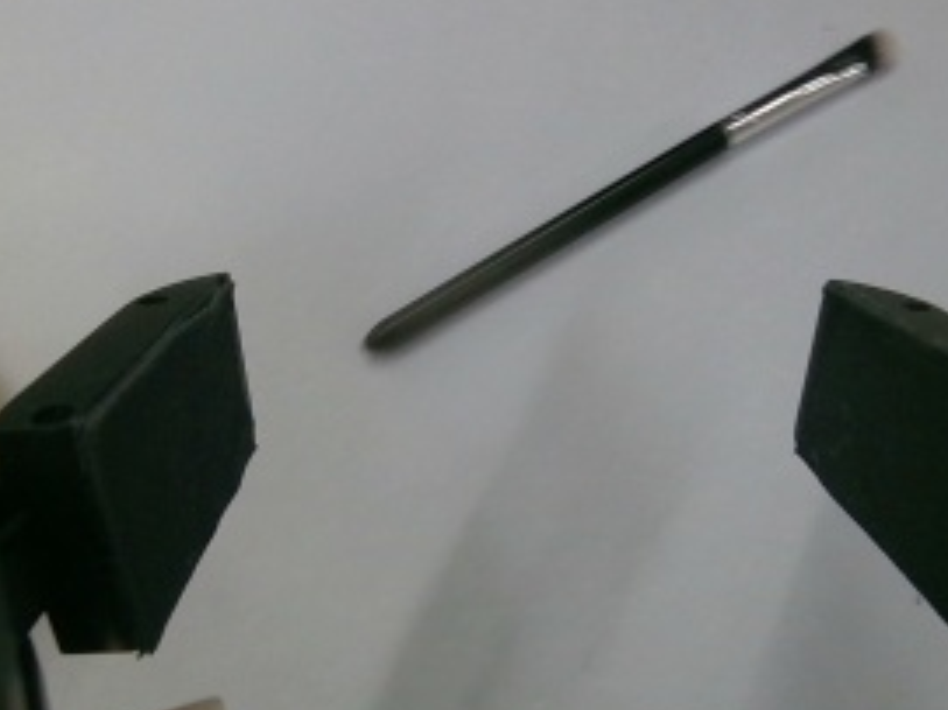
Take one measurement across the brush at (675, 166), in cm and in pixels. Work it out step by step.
Real size ≈ 15.3 cm
Opposite edges: (366, 345), (881, 48)
Size in the image = √((881 − 366)² + (345 − 48)²) = 595 px
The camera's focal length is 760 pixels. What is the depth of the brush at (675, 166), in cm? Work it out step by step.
Distance = focal length × real size ÷ size in the image = 760 × 15.3 ÷ 595 = 19.5 cm
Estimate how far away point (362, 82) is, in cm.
21.5
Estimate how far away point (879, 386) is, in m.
0.090
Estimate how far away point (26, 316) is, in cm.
19.9
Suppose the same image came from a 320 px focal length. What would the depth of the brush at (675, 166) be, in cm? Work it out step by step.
Distance = focal length × real size ÷ size in the image = 320 × 15.3 ÷ 595 = 8.2 cm
